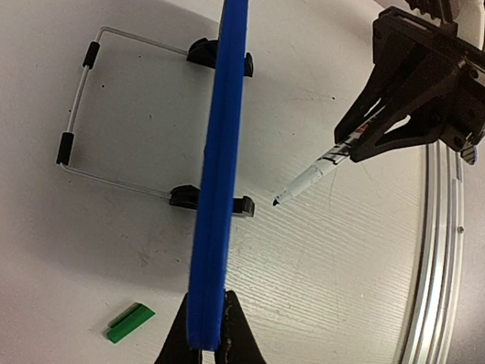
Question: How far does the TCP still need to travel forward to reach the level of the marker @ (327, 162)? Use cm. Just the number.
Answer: 8.3

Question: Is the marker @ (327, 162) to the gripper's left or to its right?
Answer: right

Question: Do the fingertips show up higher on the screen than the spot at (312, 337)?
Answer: yes

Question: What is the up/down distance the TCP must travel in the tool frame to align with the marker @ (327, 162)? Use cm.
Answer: 0.6 up

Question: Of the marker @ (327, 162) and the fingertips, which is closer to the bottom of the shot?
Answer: the fingertips

